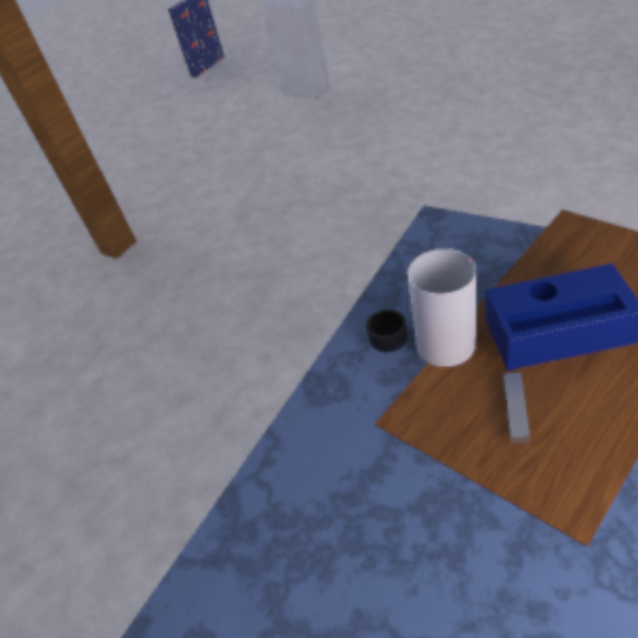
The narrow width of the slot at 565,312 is 32 mm.
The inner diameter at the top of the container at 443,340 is 82 mm.
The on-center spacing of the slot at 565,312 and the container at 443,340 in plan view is 154 mm.
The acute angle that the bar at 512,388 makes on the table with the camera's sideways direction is 83°.
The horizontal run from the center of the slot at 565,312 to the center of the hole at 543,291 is 47 mm.
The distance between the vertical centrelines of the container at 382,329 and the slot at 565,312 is 237 mm.
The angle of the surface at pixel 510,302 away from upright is 89°.
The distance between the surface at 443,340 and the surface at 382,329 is 125 mm.
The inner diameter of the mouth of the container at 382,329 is 48 mm.
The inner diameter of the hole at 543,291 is 37 mm.
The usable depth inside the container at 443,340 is 129 mm.
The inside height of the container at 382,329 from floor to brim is 25 mm.
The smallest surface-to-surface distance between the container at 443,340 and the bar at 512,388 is 59 mm.
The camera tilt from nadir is 47°.
